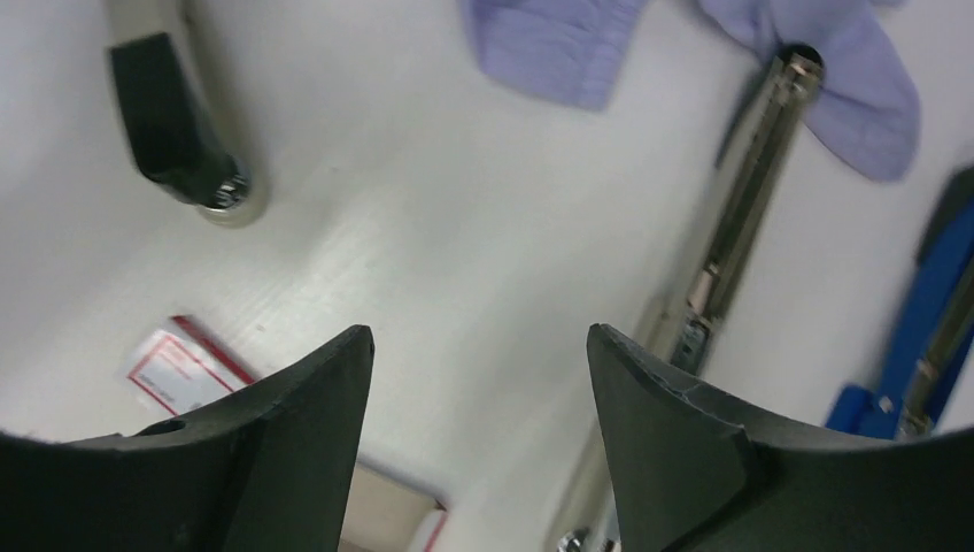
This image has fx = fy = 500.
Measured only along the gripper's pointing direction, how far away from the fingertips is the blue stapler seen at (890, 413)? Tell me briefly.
Estimated 1.6 cm.
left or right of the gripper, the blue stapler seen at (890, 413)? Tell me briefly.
Right, judging by the image.
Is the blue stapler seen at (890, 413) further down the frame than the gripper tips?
Yes.
